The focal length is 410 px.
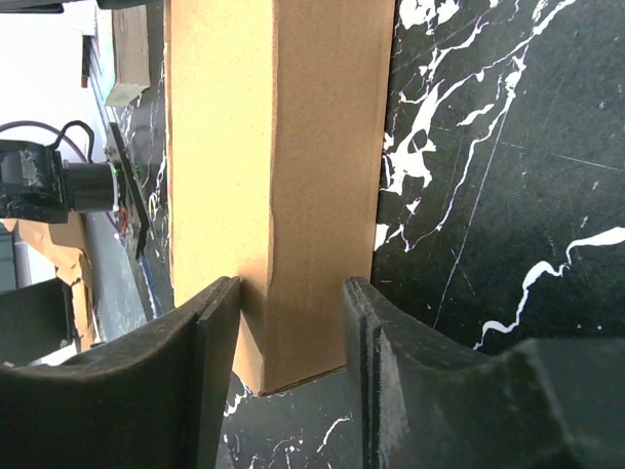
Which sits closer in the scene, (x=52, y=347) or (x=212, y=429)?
(x=212, y=429)

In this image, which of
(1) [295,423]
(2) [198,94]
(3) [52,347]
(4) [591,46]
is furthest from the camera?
(3) [52,347]

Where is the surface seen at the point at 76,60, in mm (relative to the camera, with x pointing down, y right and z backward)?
(-293, -396, -672)

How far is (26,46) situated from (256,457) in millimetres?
701

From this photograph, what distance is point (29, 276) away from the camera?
2552 millimetres

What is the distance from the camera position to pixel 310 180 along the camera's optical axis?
135mm

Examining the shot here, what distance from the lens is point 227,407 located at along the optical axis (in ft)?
1.004

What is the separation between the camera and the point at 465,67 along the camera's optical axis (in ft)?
0.409

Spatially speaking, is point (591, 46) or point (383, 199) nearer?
point (591, 46)

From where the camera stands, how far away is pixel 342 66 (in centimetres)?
13.3

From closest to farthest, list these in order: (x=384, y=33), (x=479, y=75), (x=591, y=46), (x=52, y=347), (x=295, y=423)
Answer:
(x=591, y=46), (x=479, y=75), (x=384, y=33), (x=295, y=423), (x=52, y=347)

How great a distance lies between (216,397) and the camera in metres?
0.107

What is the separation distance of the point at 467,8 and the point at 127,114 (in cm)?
46.1

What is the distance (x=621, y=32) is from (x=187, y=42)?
0.150 metres

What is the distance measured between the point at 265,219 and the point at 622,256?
97mm

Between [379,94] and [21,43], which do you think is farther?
[21,43]

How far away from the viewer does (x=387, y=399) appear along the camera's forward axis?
0.073 m

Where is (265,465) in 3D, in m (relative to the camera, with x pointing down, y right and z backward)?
(0.152, -0.031, -0.261)

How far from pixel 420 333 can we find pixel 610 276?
2.09 inches

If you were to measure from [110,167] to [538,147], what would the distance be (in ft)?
1.672

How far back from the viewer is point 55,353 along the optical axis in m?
1.411

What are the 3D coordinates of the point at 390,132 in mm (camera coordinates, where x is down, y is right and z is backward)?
(-38, 29, -151)

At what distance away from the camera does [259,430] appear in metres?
0.264
